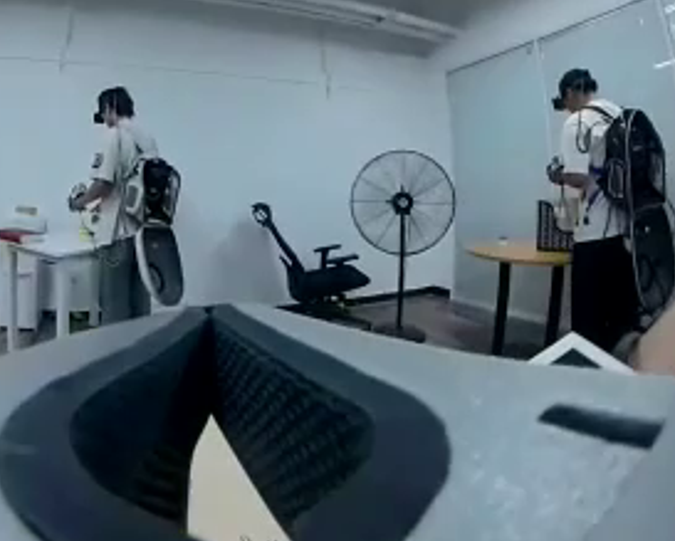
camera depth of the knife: knife not found
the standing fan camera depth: 3.15 metres
